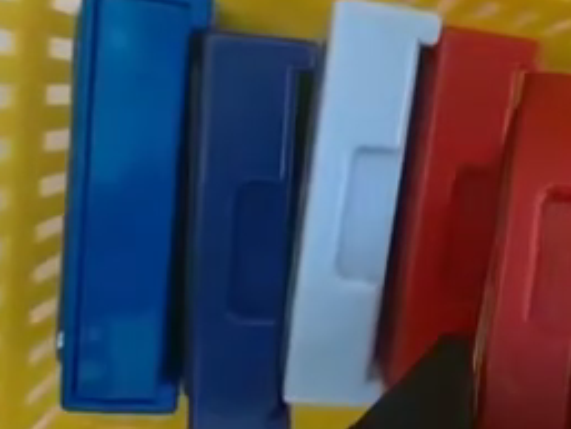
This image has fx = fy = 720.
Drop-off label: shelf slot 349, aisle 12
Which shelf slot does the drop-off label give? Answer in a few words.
Shelf slot 349
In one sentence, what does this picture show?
Several long plastic case-like objects in bright blue, navy, pale blue-white and red lie side by side in a yellow slotted basket, with a dark shape at the bottom edge.
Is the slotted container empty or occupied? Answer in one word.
Occupied
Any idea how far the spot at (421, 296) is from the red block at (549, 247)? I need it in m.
0.020 meters
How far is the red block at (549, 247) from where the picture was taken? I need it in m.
0.086 meters
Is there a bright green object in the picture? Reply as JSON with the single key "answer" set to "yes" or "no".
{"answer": "no"}
